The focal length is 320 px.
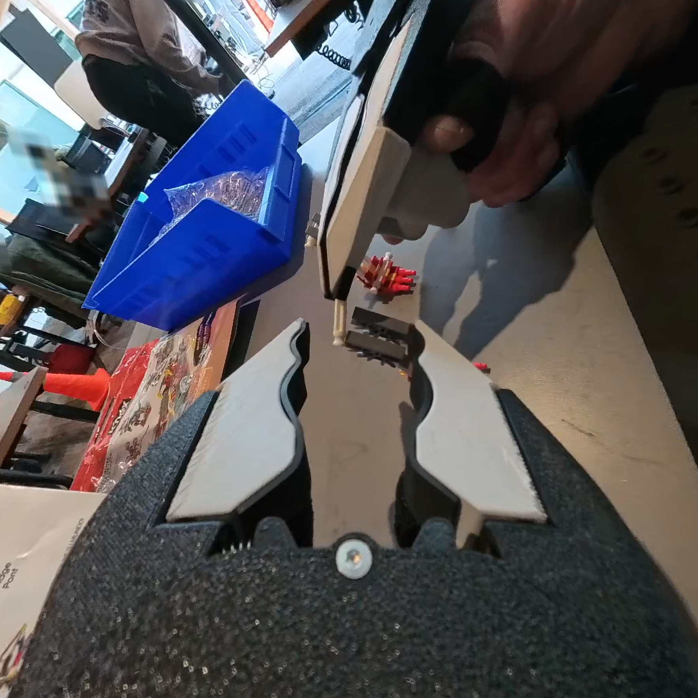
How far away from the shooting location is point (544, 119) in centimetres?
15.4

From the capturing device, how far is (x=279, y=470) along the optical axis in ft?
0.227

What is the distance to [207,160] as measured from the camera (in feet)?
1.505

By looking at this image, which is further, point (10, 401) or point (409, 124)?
point (10, 401)

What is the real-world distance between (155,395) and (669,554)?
0.470 meters

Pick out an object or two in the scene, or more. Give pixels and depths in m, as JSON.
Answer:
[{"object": "blue bin", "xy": [211, 223], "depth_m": 0.304}]

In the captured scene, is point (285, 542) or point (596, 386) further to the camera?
point (596, 386)

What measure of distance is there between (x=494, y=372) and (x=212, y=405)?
146mm

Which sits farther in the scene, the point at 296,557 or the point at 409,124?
the point at 409,124

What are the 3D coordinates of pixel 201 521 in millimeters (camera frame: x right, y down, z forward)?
(-28, 33, 61)

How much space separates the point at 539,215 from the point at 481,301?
0.065 metres

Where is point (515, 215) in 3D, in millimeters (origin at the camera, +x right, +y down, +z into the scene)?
(110, -88, 207)

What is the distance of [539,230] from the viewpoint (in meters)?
0.192

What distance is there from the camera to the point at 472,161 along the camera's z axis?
139 mm

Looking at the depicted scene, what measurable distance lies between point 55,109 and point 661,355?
7103 millimetres

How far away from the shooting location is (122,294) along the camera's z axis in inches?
15.89

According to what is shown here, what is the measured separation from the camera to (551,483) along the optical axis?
0.212 feet

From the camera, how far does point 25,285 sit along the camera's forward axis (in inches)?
114.07
